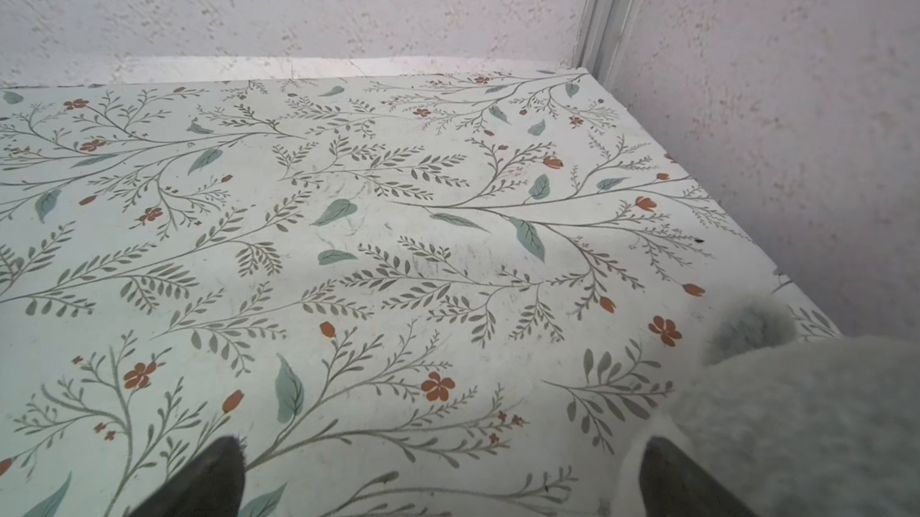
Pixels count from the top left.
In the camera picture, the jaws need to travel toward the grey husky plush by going up.
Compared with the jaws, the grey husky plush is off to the right.
